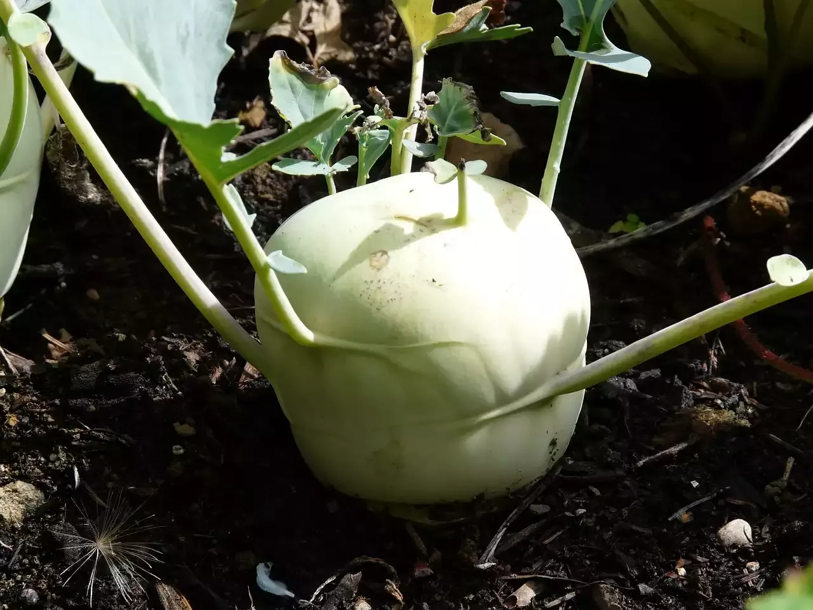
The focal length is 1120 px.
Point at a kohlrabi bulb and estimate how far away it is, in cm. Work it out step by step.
Location: (429, 338)
Edge pixels: (414, 502), (441, 185)
Span in the image = sqrt((441 - 414)^2 + (502 - 185)^2) = 318 px
Real span ≈ 9.0 cm
Distance = focal length * real span / span in the image = 1120 * 9.0 / 318 = 31.7 cm
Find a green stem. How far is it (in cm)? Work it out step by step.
Location: (258, 261)
Edge pixels: (188, 150), (307, 344)
Span in the image = sqrt((307 - 188)^2 + (344 - 150)^2) = 228 px
Real span ≈ 5.7 cm
Distance = focal length * real span / span in the image = 1120 * 5.7 / 228 = 28.0 cm
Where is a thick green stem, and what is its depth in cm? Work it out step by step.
Location: (562, 133)
Edge pixels: (544, 203), (580, 60)
Span in the image = sqrt((580 - 544)^2 + (203 - 60)^2) = 147 px
Real span ≈ 4.5 cm
Distance = focal length * real span / span in the image = 1120 * 4.5 / 147 = 34.3 cm
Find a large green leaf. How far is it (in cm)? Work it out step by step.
Location: (310, 100)
Edge pixels: (273, 55), (340, 138)
Span in the image = sqrt((340 - 273)^2 + (138 - 55)^2) = 107 px
Real span ≈ 3.1 cm
Distance = focal length * real span / span in the image = 1120 * 3.1 / 107 = 32.4 cm
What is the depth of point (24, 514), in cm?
34.6
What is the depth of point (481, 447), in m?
0.321
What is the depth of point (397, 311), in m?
0.306
